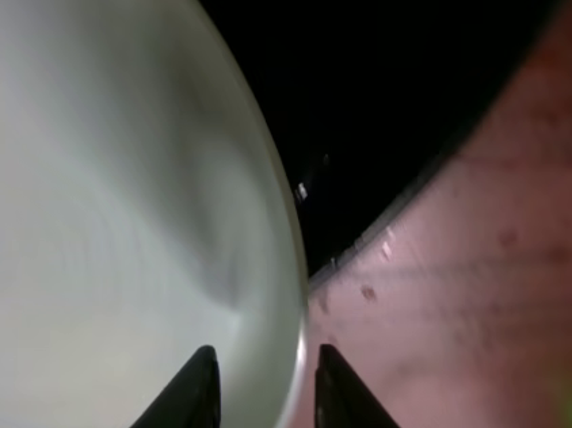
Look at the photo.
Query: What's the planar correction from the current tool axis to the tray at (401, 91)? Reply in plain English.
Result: Translate 3.0 centimeters right and 5.8 centimeters up.
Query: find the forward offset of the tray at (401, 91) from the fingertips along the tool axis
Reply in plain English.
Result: About 2.4 centimeters.
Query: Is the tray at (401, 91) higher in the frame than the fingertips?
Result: Yes.
